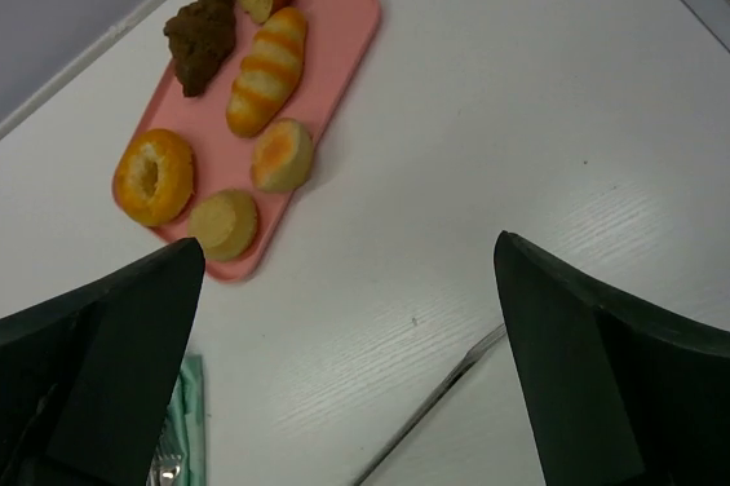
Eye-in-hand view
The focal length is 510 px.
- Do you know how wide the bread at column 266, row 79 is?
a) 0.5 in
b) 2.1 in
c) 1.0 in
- b
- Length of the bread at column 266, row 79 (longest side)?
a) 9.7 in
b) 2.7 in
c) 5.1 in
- c
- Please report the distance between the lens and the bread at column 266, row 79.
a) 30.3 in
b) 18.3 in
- b
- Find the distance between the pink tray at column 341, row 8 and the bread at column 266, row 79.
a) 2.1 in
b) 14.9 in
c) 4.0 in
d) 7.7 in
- c
